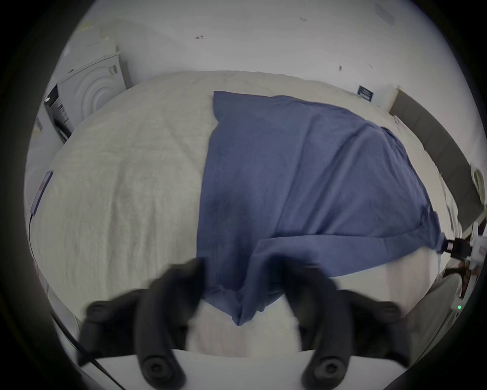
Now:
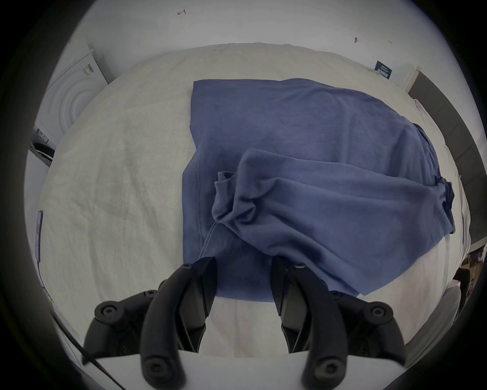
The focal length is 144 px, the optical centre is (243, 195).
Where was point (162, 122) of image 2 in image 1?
[194, 109]
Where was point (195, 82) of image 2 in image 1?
[215, 91]
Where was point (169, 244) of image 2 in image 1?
[198, 158]
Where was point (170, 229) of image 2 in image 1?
[199, 151]
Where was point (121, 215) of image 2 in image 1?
[160, 149]
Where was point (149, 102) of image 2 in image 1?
[180, 100]
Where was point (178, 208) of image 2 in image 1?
[206, 143]
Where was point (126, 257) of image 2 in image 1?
[159, 169]
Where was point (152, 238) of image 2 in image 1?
[185, 156]
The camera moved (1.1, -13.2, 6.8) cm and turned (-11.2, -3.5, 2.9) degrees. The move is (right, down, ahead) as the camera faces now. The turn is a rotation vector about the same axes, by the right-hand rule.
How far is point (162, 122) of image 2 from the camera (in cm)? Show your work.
Same point in image 1: (194, 109)
Lens distortion: too large to triangulate
Depth ≈ 17.1 cm
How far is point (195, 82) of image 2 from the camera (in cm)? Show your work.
Same point in image 1: (215, 91)
Lens distortion: too large to triangulate
Depth ≈ 21.0 cm
